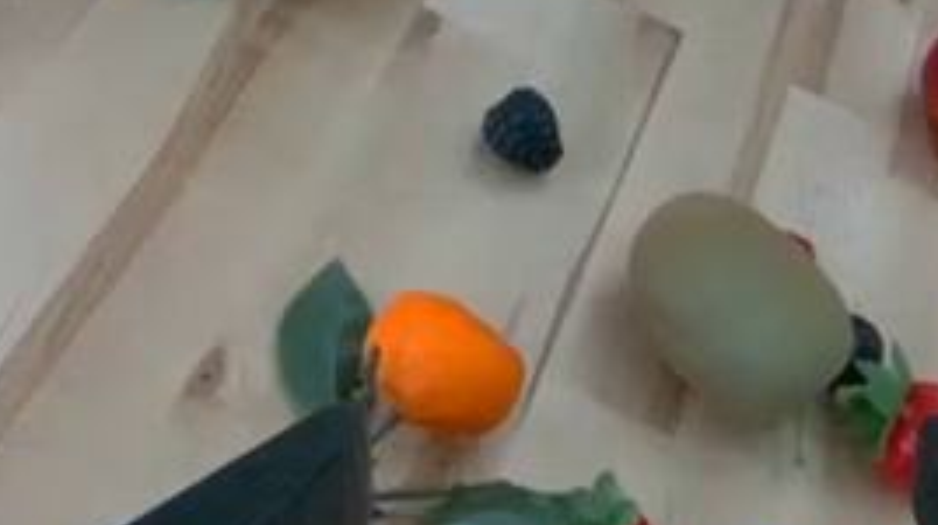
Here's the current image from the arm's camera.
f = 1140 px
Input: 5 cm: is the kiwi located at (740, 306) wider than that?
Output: yep
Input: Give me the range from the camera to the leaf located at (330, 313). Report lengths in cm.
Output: 32.1 cm
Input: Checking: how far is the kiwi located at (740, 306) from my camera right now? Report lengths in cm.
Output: 31.8 cm
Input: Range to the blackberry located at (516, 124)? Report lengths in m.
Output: 0.357 m
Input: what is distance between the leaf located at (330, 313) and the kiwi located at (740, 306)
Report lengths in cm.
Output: 11.5 cm
